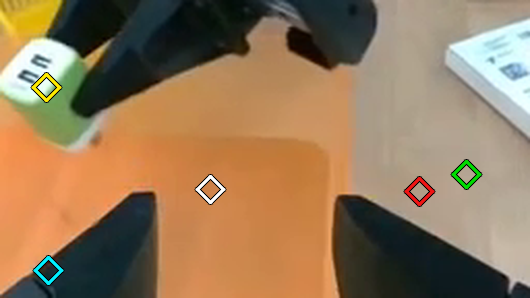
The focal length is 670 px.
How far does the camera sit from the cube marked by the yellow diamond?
~26.3 centimeters.

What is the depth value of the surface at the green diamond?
~37.5 centimeters.

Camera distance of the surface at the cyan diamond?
~7.5 centimeters.

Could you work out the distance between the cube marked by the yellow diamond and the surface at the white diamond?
~13.3 centimeters.

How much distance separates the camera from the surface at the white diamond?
~37.3 centimeters.

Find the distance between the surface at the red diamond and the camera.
~36.8 centimeters.

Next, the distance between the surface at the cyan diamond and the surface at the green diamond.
~32.7 centimeters.

